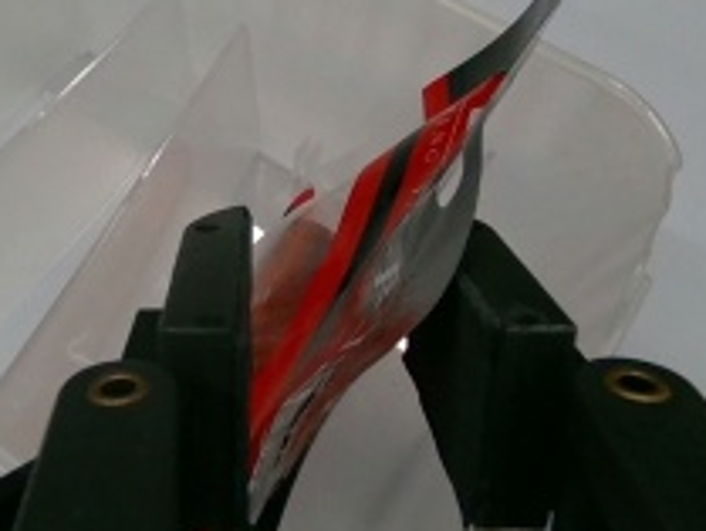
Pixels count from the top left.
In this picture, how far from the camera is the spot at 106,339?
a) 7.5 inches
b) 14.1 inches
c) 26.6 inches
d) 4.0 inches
a) 7.5 inches

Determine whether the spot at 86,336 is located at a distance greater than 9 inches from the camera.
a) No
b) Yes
a) No

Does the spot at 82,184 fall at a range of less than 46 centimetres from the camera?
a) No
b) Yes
b) Yes

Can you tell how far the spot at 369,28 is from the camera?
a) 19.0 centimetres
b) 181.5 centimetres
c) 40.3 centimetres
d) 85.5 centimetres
a) 19.0 centimetres

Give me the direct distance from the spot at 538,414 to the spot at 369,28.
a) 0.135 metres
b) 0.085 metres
a) 0.135 metres

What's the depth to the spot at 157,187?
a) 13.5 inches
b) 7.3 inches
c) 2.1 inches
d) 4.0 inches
b) 7.3 inches

